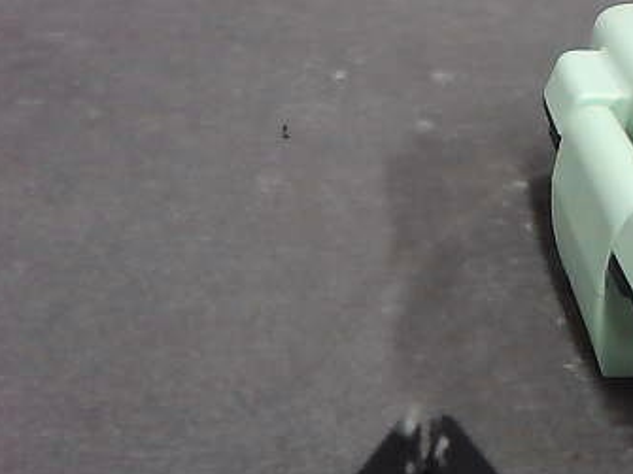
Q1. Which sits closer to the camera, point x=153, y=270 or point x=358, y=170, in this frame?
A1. point x=153, y=270

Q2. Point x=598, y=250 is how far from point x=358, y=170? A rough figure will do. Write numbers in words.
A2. one hundred seventy-three millimetres

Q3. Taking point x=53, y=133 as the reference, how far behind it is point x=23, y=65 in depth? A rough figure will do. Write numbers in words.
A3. seventy-seven millimetres

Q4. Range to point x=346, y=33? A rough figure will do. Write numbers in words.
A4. five hundred ninety-four millimetres

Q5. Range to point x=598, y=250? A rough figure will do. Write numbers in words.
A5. two hundred seventy-nine millimetres

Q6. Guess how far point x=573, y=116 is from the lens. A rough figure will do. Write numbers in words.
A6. three hundred nineteen millimetres

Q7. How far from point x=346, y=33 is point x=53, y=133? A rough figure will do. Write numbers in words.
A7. two hundred nineteen millimetres

